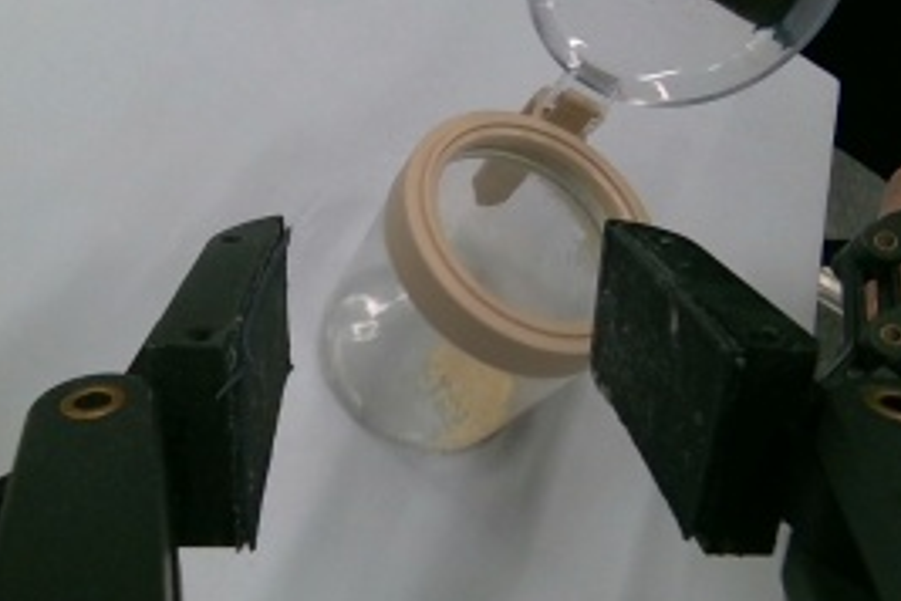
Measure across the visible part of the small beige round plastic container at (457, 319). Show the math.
Actual size ≈ 13.0 cm
Edges: (399, 441), (584, 103)
Size in pixels = √((584 - 399)² + (441 - 103)²) = 385 px
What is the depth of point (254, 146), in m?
0.30
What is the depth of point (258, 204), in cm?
29.0
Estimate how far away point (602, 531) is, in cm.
26.9
